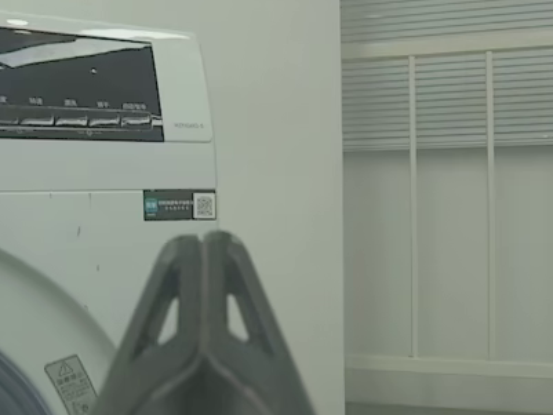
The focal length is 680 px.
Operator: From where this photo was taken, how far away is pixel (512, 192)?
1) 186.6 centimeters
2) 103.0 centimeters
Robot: 1
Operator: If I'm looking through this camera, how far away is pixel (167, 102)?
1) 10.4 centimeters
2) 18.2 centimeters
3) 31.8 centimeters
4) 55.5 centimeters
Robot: 4
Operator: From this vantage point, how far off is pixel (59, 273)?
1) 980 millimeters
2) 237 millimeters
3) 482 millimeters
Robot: 3
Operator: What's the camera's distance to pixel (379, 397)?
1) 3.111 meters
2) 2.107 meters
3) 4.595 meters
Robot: 2
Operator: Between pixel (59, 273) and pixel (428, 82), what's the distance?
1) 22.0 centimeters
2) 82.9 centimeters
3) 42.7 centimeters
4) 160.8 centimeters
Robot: 4
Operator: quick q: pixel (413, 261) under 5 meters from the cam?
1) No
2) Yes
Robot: 2
